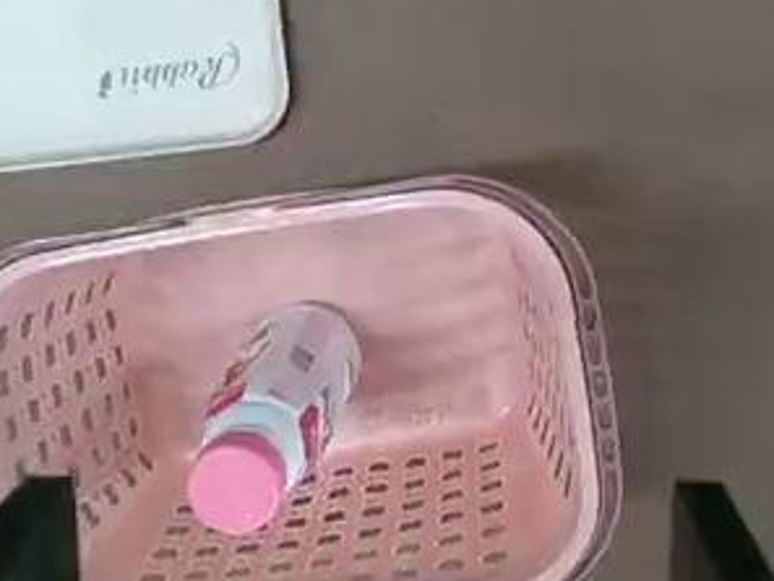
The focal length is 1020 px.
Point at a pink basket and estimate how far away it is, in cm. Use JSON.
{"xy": [462, 498], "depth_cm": 54.3}
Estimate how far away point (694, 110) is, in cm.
59.9
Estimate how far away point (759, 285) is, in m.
0.608
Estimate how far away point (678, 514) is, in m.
0.131
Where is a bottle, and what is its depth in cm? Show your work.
Position in the image: (269, 415)
Edge pixels: (217, 392), (327, 446)
Apparent span = √((327 − 217)² + (446 − 392)²) = 123 px
Real span ≈ 5.8 cm
Distance = focal length × real span ÷ apparent span = 1020 × 5.8 ÷ 123 = 48.1 cm
